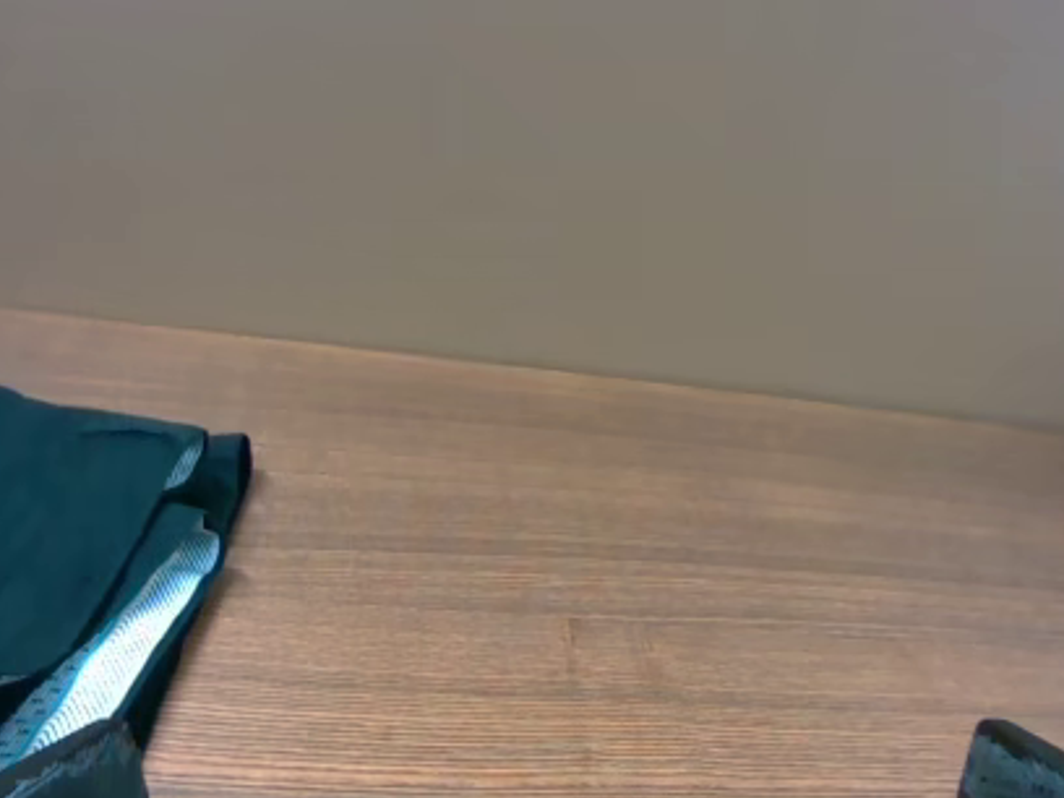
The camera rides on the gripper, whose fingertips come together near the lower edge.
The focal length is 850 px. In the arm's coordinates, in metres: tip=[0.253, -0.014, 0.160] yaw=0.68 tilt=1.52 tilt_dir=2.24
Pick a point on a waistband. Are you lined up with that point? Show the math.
Waistband: pixel (116, 655)
Spot straight below the gripper: below the picture
Error right in the picture ≈ -0.131 m
Error up in the picture ≈ 0.160 m
Picture right, in the arm's axes = (cos(yaw), sin(yaw)) = (cos(0.68), sin(0.68)) = (0.778, 0.629)
Picture up, in the arm's axes = (-sin(yaw), cos(yaw)) = (-0.629, 0.778)
Move = error right × picture right + error up × picture up = -0.131 × (0.778, 0.629) + 0.160 × (-0.629, 0.778) = (-0.203, 0.042) m
Goal = tip + move = (0.253, -0.014) + (-0.203, 0.042) = (0.050, 0.028) m
Length of the move = √((-0.203)² + 0.042²) = 0.207 m
Lined up (within 0.02 m)? 0.207 ≥ 0.02, so no
